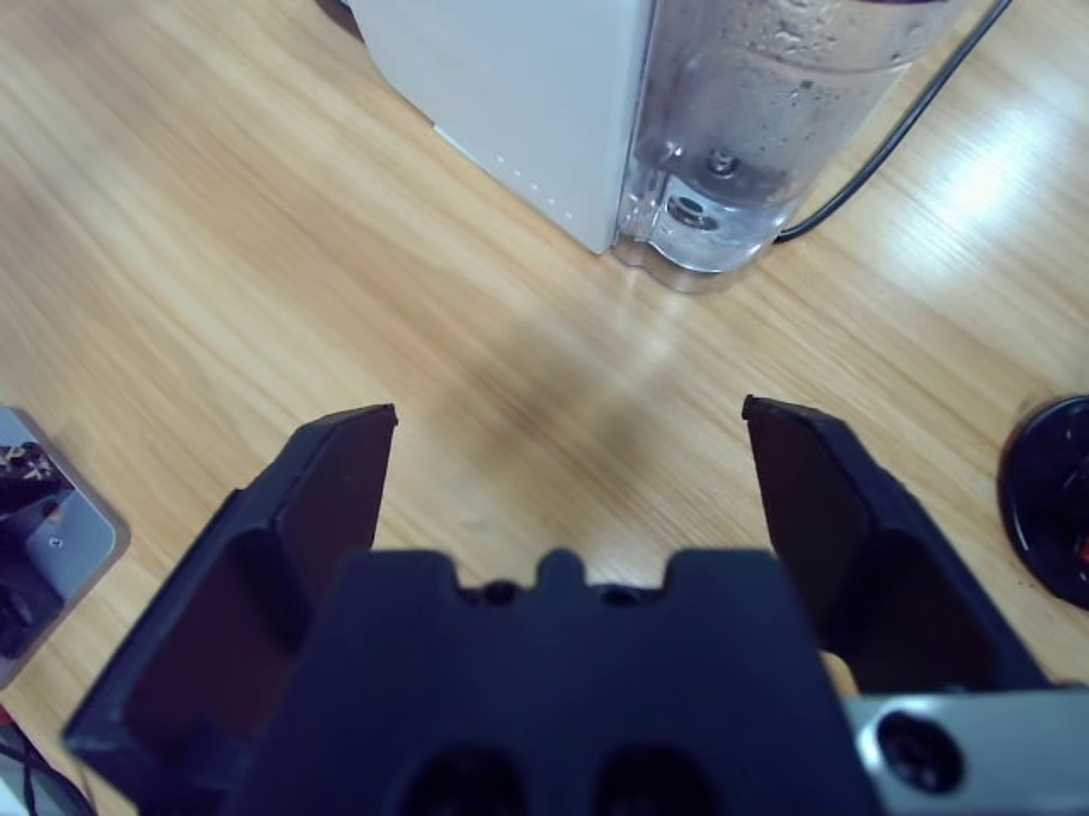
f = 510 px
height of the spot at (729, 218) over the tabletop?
It's 2.6 inches up.
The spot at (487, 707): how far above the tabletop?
Its height is 8.3 inches.
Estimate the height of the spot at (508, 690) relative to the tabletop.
Its height is 8.2 inches.
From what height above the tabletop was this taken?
It's 10.1 inches up.
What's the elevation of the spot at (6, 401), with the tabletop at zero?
Its height is 0.0 inches.
